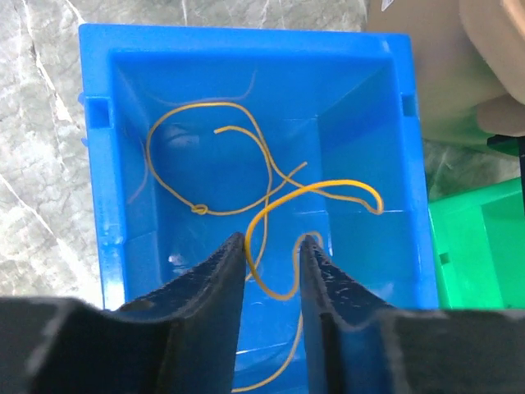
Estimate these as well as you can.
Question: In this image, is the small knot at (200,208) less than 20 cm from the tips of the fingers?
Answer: Yep

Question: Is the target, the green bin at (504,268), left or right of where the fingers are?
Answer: Right

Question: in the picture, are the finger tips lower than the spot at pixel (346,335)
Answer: Nope

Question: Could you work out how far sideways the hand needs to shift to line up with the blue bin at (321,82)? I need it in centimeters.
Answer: Right: 2.4 cm

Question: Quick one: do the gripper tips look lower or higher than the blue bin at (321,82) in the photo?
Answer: Lower

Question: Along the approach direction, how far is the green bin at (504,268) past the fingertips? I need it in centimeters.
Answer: Roughly 6.8 cm

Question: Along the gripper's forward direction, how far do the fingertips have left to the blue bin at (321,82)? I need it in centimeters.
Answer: Roughly 9.6 cm

